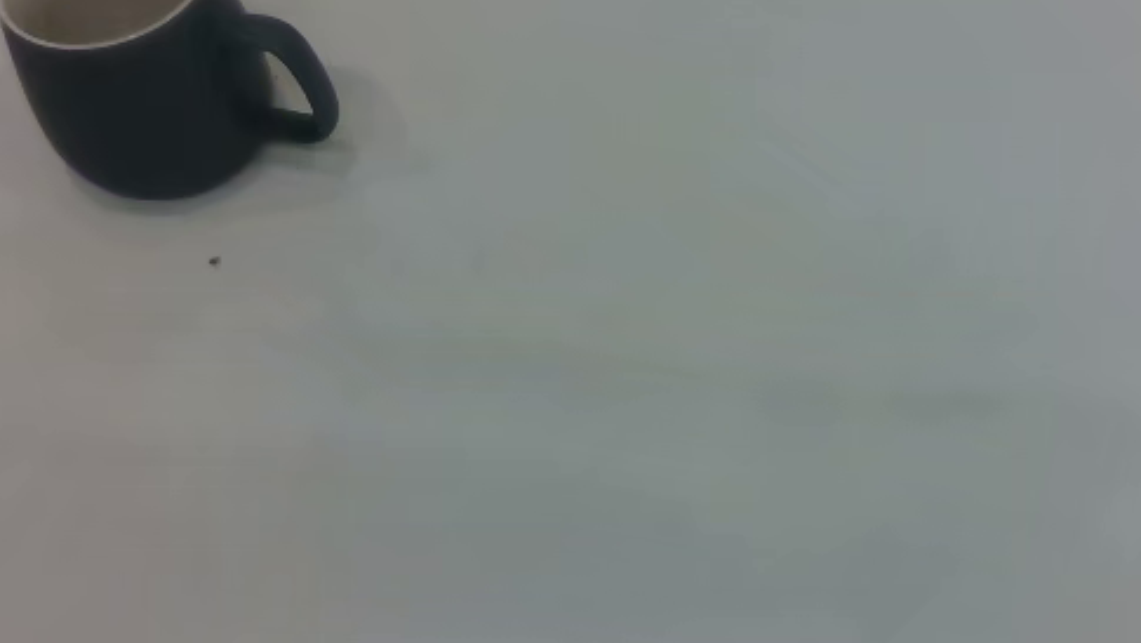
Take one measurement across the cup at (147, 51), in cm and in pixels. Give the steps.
Real size ≈ 8.8 cm
Opposite edges: (32, 101), (243, 10)
Apparent size = sqrt((243 - 32)^2 + (101 - 10)^2) = 230 px
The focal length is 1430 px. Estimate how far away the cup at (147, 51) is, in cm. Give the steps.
Distance = focal length * real size / apparent size = 1430 * 8.8 / 230 = 54.7 cm
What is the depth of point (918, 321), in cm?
57.0
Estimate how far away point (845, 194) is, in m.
0.606
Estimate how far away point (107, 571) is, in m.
0.513
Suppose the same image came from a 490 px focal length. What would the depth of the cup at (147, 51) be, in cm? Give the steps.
Distance = focal length * real size / apparent size = 490 * 8.8 / 230 = 18.7 cm
